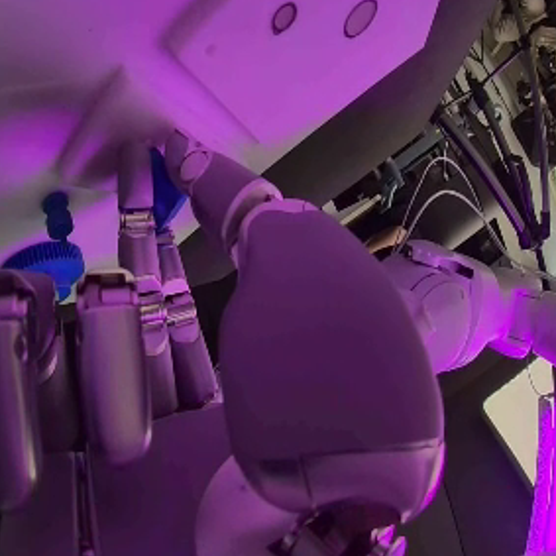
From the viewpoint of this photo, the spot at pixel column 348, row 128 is 27.2 centimeters away.
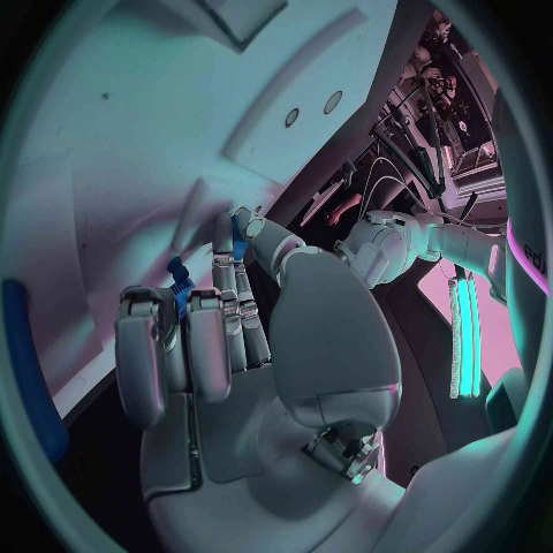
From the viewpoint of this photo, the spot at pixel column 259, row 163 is 10.1 centimeters away.
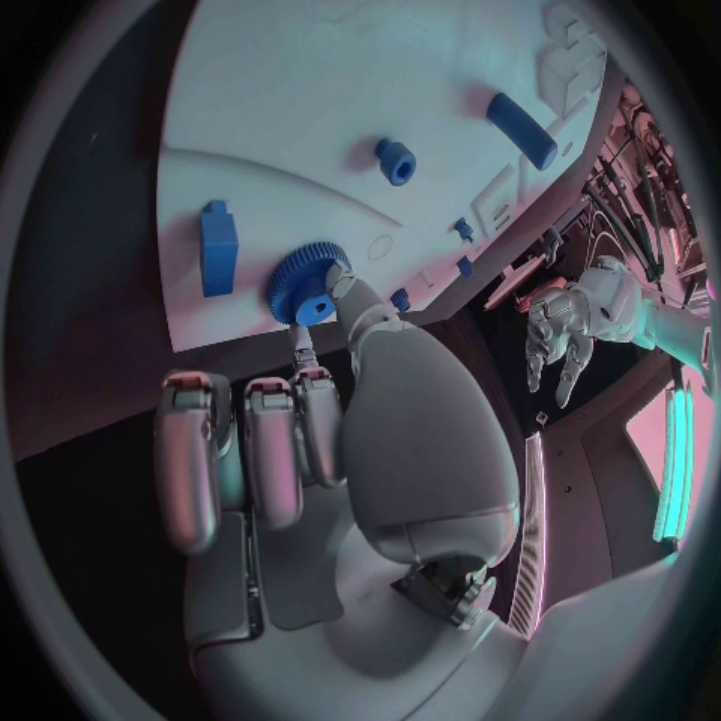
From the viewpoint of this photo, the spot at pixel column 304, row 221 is 9.7 centimeters away.
